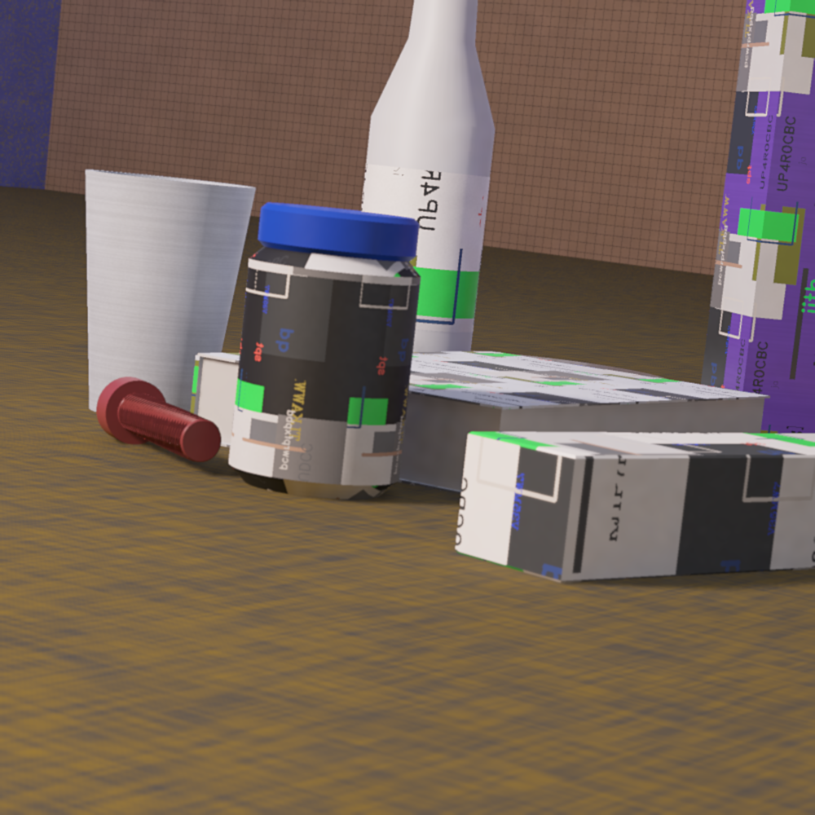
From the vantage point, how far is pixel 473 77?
110.9 centimetres

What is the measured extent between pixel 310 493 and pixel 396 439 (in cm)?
3.7

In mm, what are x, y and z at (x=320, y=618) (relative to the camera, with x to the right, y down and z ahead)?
(-22, 54, 593)

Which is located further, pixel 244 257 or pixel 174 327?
pixel 244 257

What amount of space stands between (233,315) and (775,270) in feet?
2.04

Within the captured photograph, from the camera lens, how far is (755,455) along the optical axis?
28.93 inches

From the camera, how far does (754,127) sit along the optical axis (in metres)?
1.09

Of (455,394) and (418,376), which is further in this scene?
(418,376)

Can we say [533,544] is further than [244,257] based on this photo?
No

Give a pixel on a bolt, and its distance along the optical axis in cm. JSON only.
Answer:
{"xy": [155, 420], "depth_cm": 84.8}

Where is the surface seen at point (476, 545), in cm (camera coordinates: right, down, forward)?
(2.1, 4.2, 71.1)

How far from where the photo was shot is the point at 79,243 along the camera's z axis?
7.929 feet

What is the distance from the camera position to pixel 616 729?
508 millimetres

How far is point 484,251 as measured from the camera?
3.51 metres

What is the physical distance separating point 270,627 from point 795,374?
1.808 feet

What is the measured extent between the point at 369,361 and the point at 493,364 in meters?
0.23

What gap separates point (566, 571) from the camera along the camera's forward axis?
2.245ft

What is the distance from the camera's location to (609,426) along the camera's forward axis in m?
0.90
